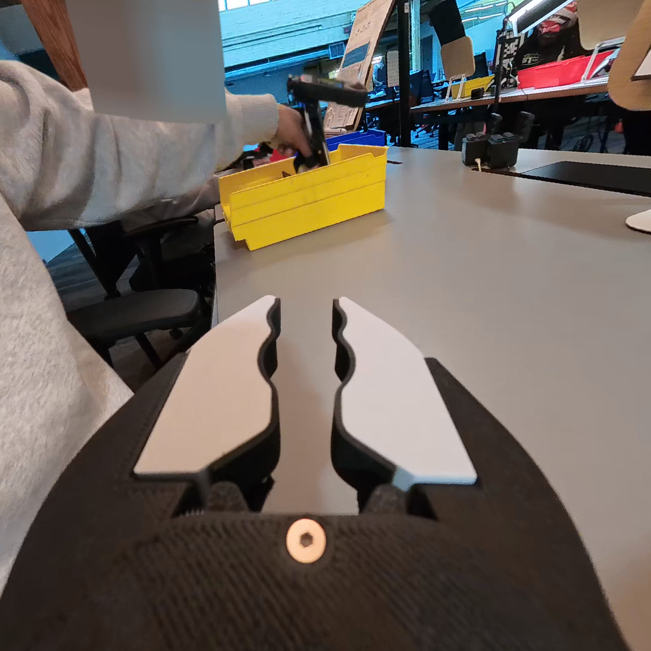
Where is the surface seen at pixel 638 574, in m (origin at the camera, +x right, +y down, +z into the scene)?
(0.130, 0.104, 0.145)

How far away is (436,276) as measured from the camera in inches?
14.74

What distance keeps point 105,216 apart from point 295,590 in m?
0.572

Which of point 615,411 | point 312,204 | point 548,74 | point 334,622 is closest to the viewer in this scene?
point 334,622

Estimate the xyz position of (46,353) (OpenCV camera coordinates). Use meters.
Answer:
(-0.214, 0.021, 0.235)

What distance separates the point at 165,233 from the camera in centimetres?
105.2

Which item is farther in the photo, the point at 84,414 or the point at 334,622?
the point at 84,414

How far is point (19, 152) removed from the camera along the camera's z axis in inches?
12.27

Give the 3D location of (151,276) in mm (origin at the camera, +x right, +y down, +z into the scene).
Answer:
(-615, -174, 1092)

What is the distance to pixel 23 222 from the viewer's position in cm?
37.1

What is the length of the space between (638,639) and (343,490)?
0.125 meters

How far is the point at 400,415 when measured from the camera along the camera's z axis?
0.258 feet

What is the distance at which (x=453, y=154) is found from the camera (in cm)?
92.1

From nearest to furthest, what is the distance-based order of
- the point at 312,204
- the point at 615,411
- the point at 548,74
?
the point at 615,411, the point at 312,204, the point at 548,74

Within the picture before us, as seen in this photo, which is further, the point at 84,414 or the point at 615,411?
the point at 84,414

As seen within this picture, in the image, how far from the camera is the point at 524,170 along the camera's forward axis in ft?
2.128

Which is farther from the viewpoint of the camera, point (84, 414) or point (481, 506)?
point (84, 414)

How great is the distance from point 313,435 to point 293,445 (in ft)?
0.052

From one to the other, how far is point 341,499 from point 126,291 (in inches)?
54.15

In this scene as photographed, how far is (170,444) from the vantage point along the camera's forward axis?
0.222 ft

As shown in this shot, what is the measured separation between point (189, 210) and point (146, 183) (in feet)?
1.812

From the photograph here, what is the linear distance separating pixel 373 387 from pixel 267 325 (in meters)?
0.042

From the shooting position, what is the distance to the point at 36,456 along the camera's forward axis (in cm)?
21.0
